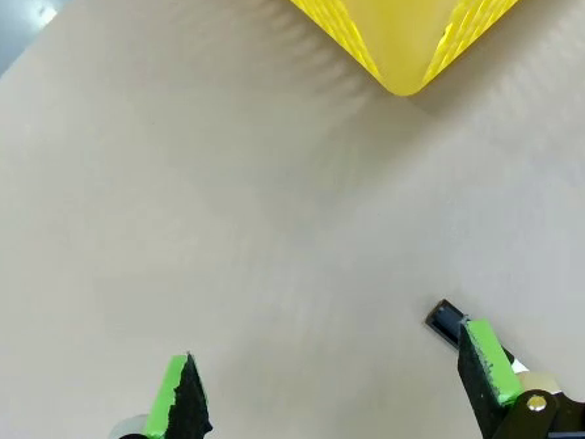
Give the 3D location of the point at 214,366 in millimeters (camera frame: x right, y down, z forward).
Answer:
(-44, 84, 260)

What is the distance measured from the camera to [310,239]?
0.254 m

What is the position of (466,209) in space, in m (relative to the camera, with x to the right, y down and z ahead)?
(0.091, -0.005, 0.237)

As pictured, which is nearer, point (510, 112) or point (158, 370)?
point (510, 112)

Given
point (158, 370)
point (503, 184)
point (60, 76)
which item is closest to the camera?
point (503, 184)

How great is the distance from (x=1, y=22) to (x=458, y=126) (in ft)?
6.161

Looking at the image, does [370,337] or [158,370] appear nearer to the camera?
[370,337]

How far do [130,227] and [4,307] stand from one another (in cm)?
12.7

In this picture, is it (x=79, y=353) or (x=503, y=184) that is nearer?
(x=503, y=184)

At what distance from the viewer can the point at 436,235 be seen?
240mm

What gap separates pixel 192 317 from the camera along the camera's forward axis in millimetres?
265

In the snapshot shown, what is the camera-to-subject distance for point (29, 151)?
0.301 m

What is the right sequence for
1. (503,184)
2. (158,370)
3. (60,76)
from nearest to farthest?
1. (503,184)
2. (158,370)
3. (60,76)

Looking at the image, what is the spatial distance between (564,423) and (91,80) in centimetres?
31.8

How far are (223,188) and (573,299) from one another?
204mm

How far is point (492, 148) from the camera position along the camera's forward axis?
237 mm

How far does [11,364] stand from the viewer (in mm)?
293

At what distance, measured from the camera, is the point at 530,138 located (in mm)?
232

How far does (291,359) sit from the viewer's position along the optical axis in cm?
25.1

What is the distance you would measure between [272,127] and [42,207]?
0.553ft

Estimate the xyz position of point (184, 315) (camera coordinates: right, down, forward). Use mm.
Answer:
(-62, 56, 266)

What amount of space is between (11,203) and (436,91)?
29.4cm

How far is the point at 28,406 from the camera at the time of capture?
28.7cm
